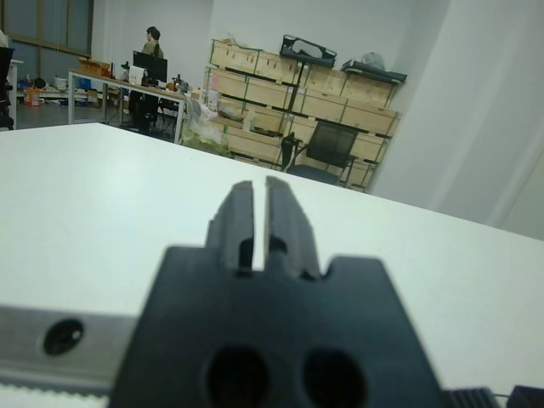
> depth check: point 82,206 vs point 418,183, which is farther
point 418,183
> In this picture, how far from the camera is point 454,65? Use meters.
2.22
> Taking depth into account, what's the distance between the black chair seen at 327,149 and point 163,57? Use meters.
2.79
